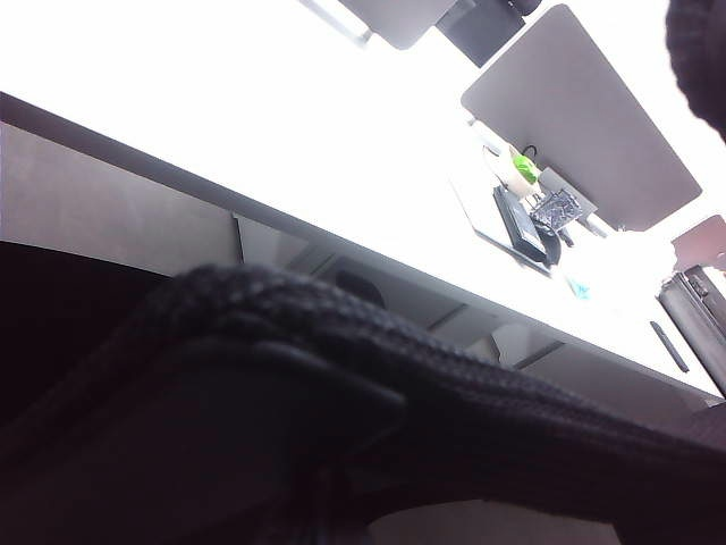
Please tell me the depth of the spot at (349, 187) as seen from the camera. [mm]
665mm
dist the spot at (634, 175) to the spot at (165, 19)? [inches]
69.4in
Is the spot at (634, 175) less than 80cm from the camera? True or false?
False
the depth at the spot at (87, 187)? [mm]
1425mm
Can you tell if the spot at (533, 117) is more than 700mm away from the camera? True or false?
True
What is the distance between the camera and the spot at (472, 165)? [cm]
121.5cm
